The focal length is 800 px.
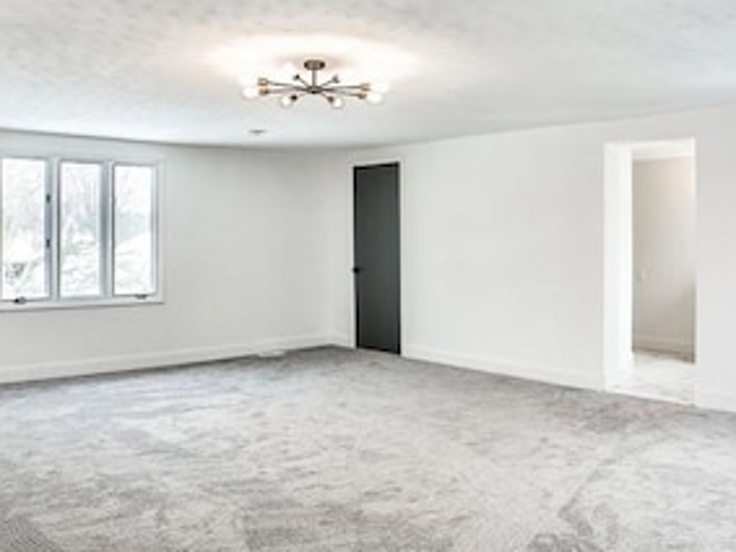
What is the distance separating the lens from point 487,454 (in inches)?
189

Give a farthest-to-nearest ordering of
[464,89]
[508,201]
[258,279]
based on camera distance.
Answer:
1. [258,279]
2. [508,201]
3. [464,89]

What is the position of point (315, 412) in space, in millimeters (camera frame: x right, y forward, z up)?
(-369, 5966, -995)

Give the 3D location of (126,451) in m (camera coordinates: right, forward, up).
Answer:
(-1.46, 5.00, -1.06)

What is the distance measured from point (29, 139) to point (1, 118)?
0.82 meters

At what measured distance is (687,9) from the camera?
11.1ft

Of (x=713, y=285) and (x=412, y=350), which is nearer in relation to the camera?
(x=713, y=285)

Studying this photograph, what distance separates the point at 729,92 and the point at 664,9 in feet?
7.21

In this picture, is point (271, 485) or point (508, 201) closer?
point (271, 485)

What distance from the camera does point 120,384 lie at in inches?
286

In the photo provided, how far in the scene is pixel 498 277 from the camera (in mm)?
7678

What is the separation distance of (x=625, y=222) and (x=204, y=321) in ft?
14.7

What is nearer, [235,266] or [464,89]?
[464,89]

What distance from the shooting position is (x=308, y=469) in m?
4.53

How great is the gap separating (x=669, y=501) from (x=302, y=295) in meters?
6.02

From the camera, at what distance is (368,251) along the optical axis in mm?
9119

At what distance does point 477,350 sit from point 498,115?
2.47m

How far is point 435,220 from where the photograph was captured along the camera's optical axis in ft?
27.2

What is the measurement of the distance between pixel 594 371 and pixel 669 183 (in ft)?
9.89

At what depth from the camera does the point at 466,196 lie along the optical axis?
7.94 metres

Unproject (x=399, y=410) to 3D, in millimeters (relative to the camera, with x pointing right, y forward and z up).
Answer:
(248, 6052, -996)

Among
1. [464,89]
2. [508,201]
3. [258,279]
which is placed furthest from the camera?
[258,279]

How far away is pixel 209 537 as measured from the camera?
11.6 feet
